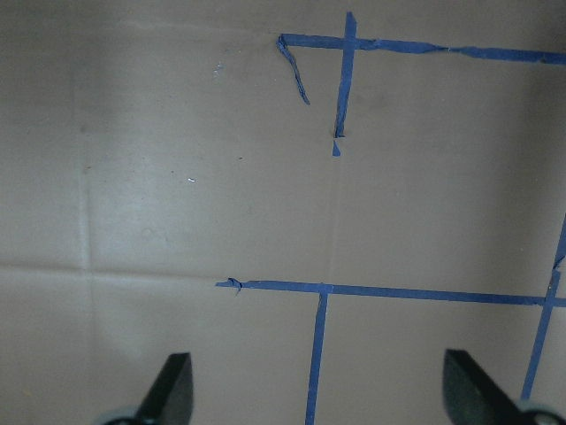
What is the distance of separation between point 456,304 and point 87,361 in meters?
0.410

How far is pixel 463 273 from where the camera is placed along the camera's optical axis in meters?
0.432

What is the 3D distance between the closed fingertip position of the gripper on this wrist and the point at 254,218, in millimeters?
265

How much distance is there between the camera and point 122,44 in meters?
0.375

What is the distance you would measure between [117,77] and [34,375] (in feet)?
1.129

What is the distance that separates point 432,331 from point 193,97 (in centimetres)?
34.9

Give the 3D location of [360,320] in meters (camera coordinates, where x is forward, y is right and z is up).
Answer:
(0.445, 0.082, -0.117)

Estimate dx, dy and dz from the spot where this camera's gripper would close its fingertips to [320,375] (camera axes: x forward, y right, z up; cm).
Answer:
(30.2, 2.8, -12.6)

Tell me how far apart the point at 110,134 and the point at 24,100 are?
85mm

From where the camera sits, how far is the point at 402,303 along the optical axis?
1.443 ft

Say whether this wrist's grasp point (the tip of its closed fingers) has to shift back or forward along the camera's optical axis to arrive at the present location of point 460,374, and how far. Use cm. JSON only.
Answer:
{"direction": "back", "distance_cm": 3.0}

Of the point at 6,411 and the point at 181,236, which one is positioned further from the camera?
the point at 6,411

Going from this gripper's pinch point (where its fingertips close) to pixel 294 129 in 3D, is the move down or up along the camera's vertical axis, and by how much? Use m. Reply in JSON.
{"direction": "up", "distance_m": 0.137}

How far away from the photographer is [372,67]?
38.1 cm

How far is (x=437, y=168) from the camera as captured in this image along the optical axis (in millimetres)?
404

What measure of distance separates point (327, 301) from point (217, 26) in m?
0.292

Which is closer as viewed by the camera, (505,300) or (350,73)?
(350,73)

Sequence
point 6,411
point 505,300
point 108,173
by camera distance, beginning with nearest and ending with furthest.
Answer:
point 108,173 → point 505,300 → point 6,411

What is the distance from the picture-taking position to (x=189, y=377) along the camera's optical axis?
0.143 meters

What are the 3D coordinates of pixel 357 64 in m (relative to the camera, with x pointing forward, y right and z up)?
(0.380, 0.067, 0.137)

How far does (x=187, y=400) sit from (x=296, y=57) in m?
0.319

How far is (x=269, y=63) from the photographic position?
1.244 ft

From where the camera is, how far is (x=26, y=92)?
0.385 m

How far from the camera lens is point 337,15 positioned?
369mm

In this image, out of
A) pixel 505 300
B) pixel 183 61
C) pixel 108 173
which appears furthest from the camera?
pixel 505 300

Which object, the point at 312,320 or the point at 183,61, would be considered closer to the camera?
the point at 183,61

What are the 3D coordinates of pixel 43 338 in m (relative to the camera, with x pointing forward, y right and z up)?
(0.450, -0.265, -0.138)
